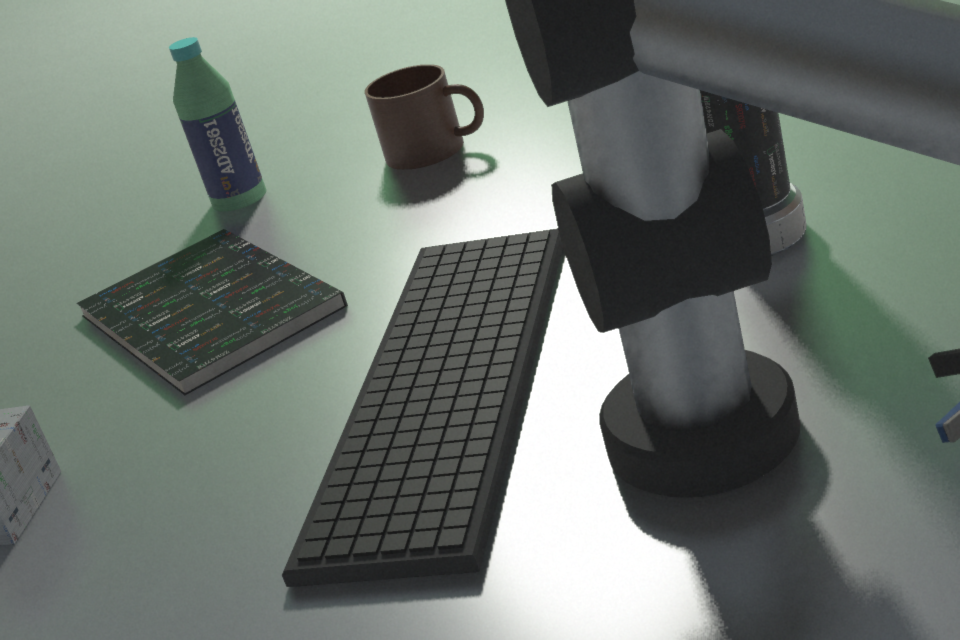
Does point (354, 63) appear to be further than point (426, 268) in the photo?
Yes

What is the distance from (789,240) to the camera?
115.7 centimetres

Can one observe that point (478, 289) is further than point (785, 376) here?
Yes

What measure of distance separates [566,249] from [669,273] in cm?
9.3

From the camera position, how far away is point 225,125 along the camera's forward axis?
1481mm

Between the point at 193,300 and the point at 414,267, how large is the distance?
0.686ft

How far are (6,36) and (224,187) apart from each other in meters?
1.090

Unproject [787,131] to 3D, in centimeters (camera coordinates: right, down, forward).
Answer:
(28.3, -17.3, 135.2)

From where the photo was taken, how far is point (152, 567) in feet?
3.294

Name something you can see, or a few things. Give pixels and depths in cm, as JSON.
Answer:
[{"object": "mug", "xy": [419, 116], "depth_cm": 146.8}, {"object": "bottle", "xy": [214, 130], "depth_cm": 147.8}]

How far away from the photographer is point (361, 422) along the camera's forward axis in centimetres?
106.9

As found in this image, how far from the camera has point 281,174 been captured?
1.574m

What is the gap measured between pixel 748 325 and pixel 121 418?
0.508 meters

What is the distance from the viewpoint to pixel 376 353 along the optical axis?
3.789ft

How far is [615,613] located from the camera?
849mm

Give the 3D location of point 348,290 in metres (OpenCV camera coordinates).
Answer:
(-0.116, -0.026, 1.295)

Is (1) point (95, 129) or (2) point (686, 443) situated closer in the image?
(2) point (686, 443)

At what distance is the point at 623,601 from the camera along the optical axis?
856mm
